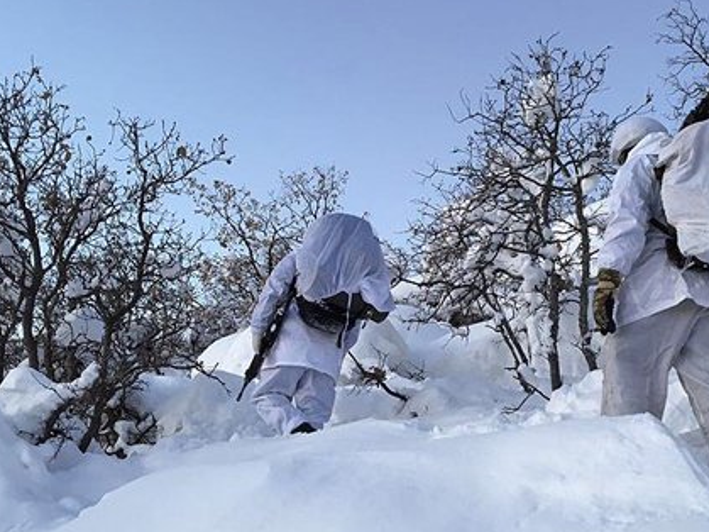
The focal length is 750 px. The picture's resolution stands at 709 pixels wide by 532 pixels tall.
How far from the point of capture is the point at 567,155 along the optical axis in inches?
347

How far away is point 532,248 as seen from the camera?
8.48 meters

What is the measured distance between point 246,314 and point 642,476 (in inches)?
717

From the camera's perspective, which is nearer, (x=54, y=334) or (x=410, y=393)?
(x=410, y=393)

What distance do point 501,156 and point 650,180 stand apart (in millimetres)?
6370

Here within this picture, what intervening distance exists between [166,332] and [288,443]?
4348 mm

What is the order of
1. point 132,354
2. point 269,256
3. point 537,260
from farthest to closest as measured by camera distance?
point 269,256 > point 537,260 > point 132,354

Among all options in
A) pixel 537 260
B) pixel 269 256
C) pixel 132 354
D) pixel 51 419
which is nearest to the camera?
pixel 51 419

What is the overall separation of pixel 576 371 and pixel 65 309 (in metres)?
6.91

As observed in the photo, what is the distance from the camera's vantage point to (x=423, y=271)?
998 centimetres

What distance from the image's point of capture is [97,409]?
537cm

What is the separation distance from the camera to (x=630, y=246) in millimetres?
2747

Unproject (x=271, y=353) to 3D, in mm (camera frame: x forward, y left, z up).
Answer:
(4769, 514, -546)

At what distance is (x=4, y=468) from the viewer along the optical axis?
245 centimetres

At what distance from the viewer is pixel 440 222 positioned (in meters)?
9.46

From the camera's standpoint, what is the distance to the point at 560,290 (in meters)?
8.69

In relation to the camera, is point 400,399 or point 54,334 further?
point 54,334

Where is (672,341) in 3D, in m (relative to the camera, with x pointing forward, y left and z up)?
(2.75, -1.20, -0.28)

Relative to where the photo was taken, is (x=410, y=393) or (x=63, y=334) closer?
(x=410, y=393)

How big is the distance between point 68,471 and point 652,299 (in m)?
2.26

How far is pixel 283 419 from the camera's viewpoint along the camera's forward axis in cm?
456

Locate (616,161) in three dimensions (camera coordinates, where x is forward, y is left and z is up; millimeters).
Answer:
(3328, -1194, 474)

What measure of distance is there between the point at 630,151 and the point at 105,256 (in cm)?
654
